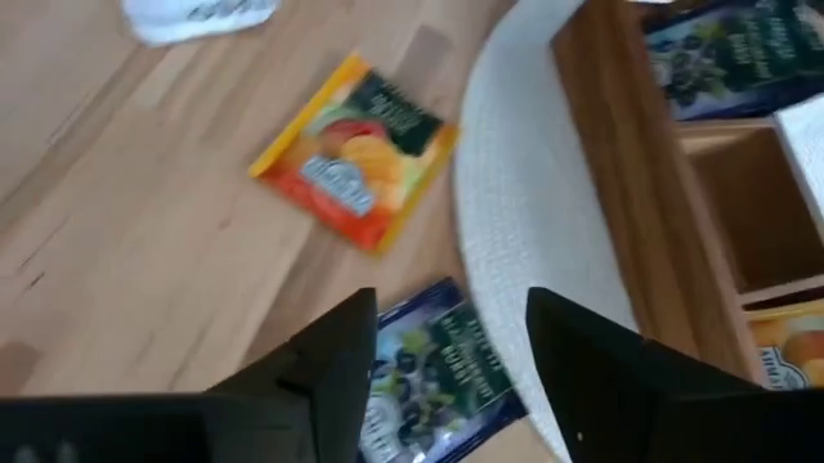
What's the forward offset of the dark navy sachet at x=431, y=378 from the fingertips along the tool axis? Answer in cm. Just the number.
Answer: 4.6
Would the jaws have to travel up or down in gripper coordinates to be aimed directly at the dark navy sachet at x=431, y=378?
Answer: down
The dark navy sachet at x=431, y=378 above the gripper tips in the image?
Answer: no
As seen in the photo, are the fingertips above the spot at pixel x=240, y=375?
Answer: yes
